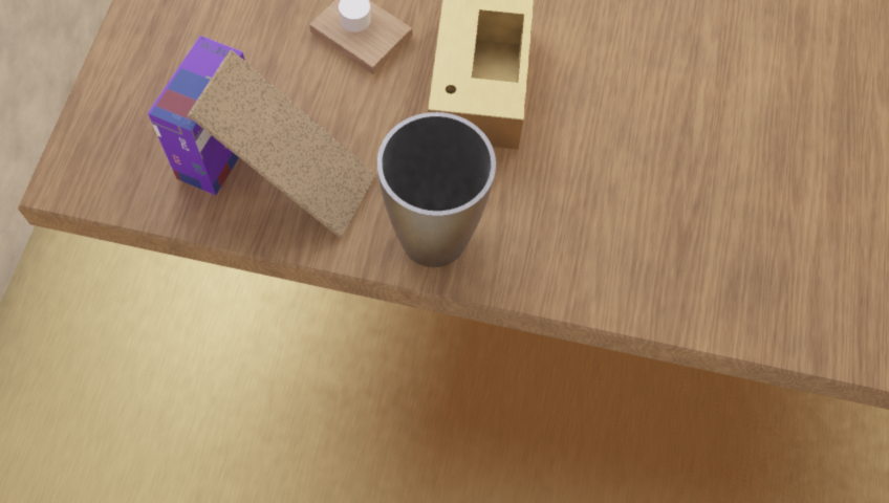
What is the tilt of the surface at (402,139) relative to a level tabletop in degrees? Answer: 87°
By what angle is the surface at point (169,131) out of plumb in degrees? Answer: 0°
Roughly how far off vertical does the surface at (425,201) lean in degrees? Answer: 11°
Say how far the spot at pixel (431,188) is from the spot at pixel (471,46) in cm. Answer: 12 centimeters
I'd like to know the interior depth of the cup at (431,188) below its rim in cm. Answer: 10 centimeters
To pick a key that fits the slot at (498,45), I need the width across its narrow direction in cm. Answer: 3 centimeters
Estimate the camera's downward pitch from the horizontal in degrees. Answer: 65°
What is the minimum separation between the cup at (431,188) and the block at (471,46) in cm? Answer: 5 centimeters
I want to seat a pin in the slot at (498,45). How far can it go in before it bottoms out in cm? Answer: 4 centimeters
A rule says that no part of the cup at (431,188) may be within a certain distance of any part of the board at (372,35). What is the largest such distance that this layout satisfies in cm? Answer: 12 centimeters
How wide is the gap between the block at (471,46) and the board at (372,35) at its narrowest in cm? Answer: 2 centimeters
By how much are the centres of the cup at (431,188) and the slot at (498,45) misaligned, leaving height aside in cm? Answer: 15 centimeters
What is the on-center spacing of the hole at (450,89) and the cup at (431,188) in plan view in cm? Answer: 10 centimeters
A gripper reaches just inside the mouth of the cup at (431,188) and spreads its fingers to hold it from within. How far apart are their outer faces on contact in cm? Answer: 7 centimeters
